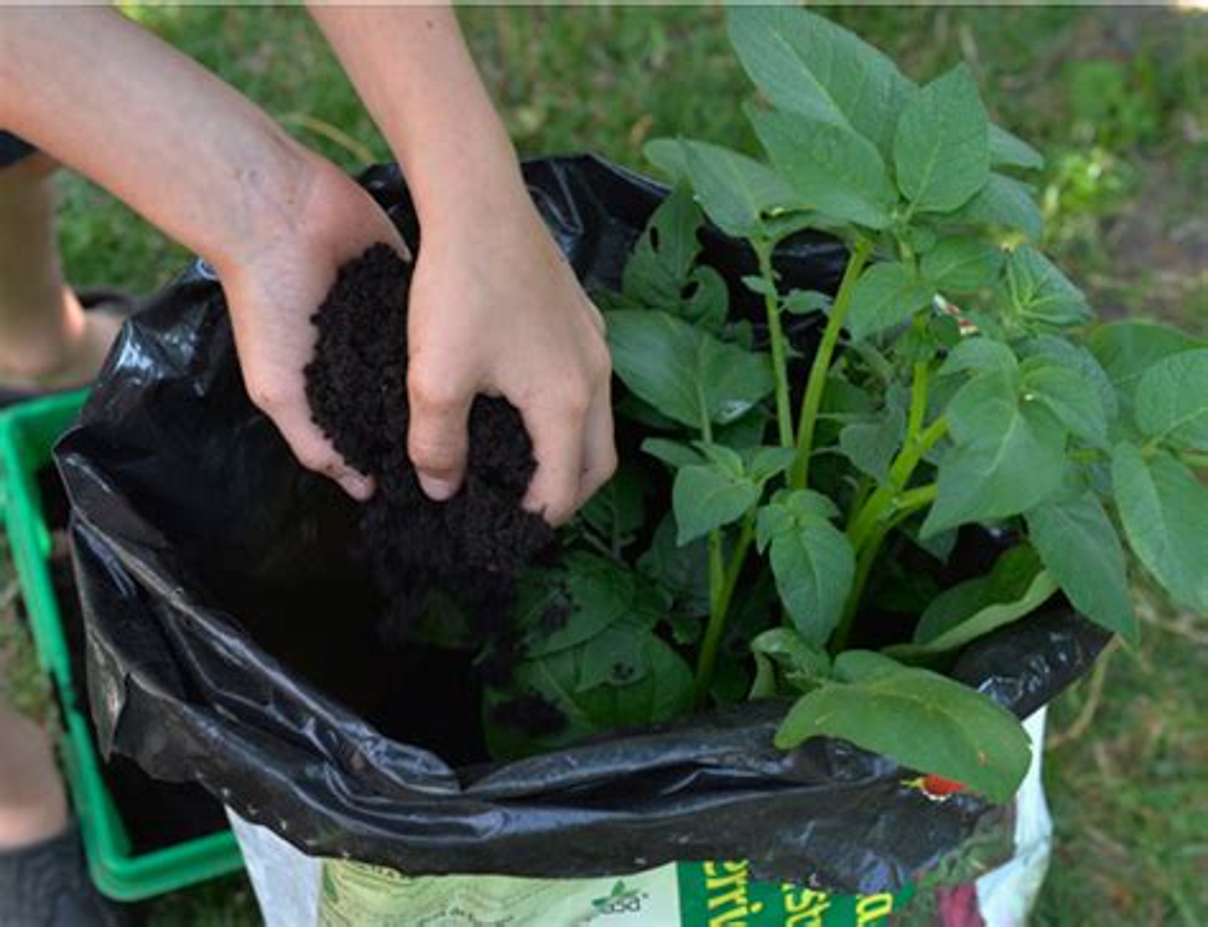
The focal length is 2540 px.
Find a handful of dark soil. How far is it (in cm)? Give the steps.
Pixel: (378, 449)
Edges: (342, 271), (490, 622)
Apparent size = sqrt((490 - 342)^2 + (622 - 271)^2) = 381 px
Actual size ≈ 15.9 cm
Distance = focal length * actual size / apparent size = 2540 * 15.9 / 381 = 106.0 cm
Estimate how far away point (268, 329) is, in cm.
103.4
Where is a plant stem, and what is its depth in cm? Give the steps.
Pixel: (824, 367)
Edges: (791, 487), (860, 240)
Apparent size = sqrt((860 - 791)^2 + (487 - 240)^2) = 256 px
Actual size ≈ 11.2 cm
Distance = focal length * actual size / apparent size = 2540 * 11.2 / 256 = 111.1 cm
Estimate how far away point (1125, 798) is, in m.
1.441
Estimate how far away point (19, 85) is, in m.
0.992
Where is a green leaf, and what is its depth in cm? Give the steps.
Pixel: (918, 727)
Edges: (798, 701), (1028, 752)
Apparent size = sqrt((1028 - 798)^2 + (752 - 701)^2) = 236 px
Actual size ≈ 8.6 cm
Distance = focal length * actual size / apparent size = 2540 * 8.6 / 236 = 92.6 cm
